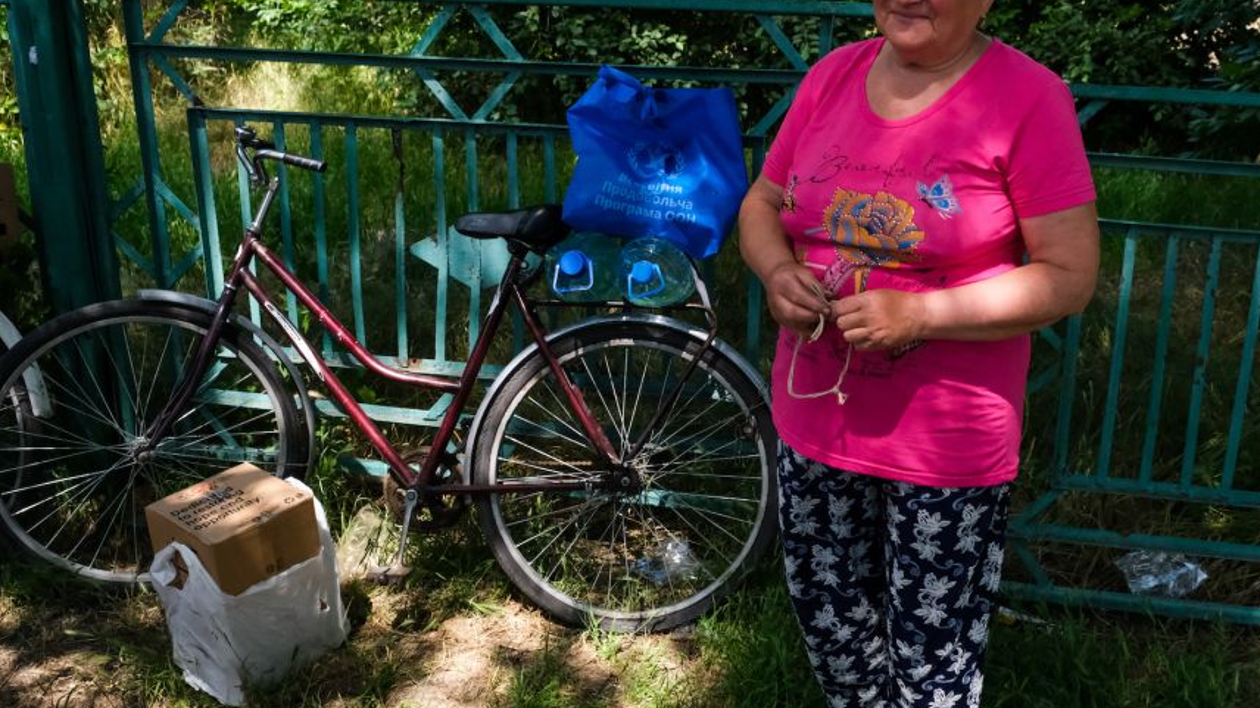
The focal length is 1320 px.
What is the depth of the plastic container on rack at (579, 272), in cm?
358.2
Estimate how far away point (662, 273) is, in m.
3.520
